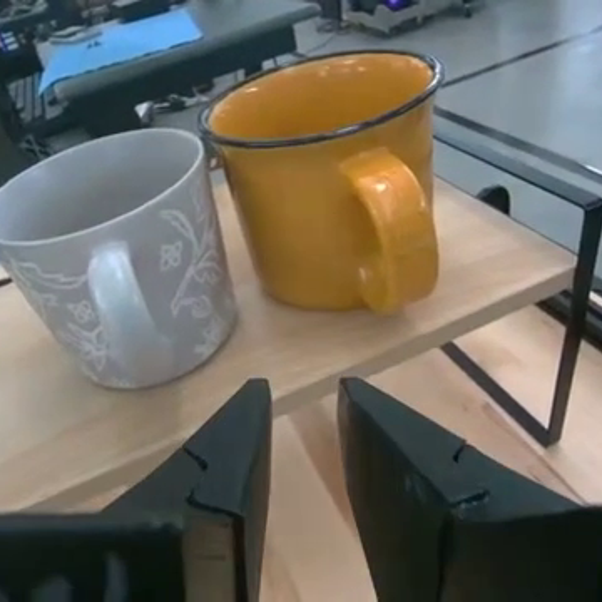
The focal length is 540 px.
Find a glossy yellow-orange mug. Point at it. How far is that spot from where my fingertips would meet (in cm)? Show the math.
Where the fingertips would meet: pixel (301, 396), depth ≈ 10.9 cm
Glossy yellow-orange mug: pixel (358, 139), depth ≈ 20.6 cm
Forward = object depth - fingertip depth = 20.6 - 10.9 = 9.7 cm
Right of the fingertips ≈ 3.1 cm
Down from the fingertips ≈ -8.1 cm
Distance = √(forward² + right² + down²) = √(9.7² + 3.1² + (-8.1)²) = 13.0 cm
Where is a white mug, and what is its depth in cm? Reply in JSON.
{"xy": [127, 290], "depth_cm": 17.6}
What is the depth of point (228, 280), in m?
0.260
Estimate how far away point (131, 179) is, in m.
0.274
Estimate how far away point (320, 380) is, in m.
0.238
